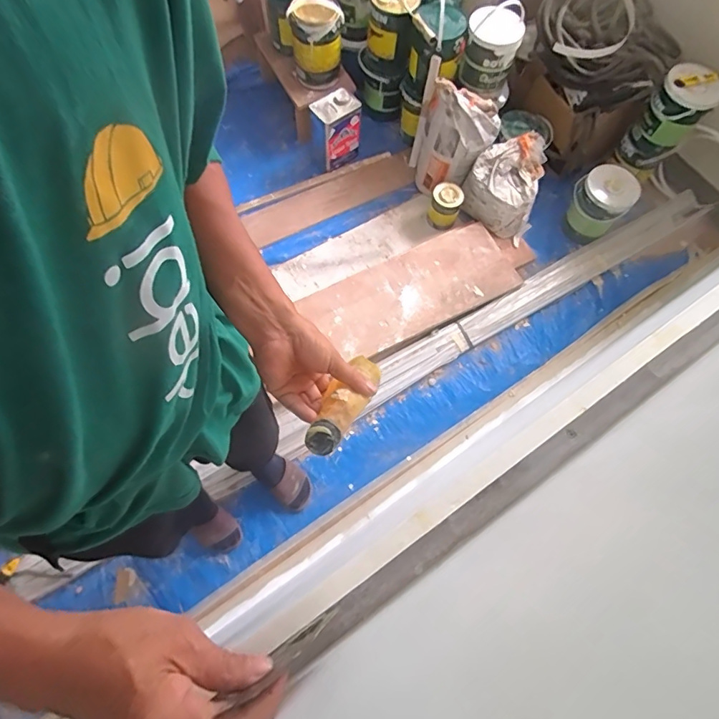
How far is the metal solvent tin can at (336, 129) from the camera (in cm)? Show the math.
Endpoints: (331, 92), (350, 162)
Physical span ≈ 25.9 cm
Span in pixels = sqrt((350 - 331)^2 + (162 - 92)^2) = 73 px
Focal length ≈ 470 px
Distance from the camera = focal length * physical span / span in pixels = 470 * 25.9 / 73 = 166.8 cm
